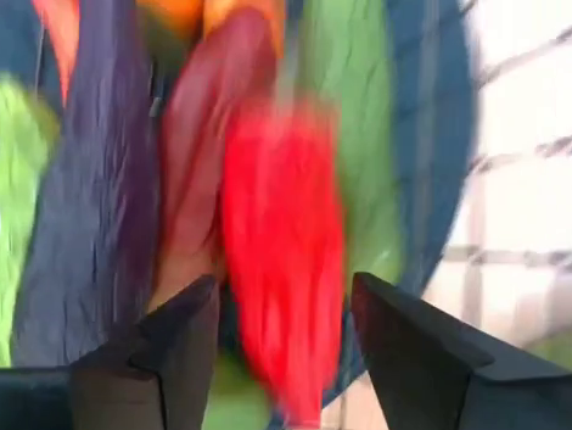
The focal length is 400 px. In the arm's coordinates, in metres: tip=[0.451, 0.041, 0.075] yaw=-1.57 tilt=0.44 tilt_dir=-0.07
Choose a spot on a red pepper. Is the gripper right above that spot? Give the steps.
Red pepper: pixel (280, 262)
Going straight down, the gripper lands at: (284, 292)
Error right in the picture: about -0.001 m
Error up in the picture: about 0.008 m
Picture right, in the arm's axes = (cos(yaw), sin(yaw)) = (cos(-1.57), sin(-1.57)) = (0.001, -1.000)
Picture up, in the arm's axes = (-sin(yaw), cos(yaw)) = (1.000, 0.001)
Move = error right * picture right + error up * picture up = -0.001 * (0.001, -1.000) + 0.008 * (1.000, 0.001) = (0.008, 0.001) m
Goal = tip + move = (0.451, 0.041) + (0.008, 0.001) = (0.459, 0.042) m
Distance to move = sqrt(0.008^2 + 0.001^2) = 0.008 m
Lined up (within 0.02 m)? 0.008 < 0.02, so yes
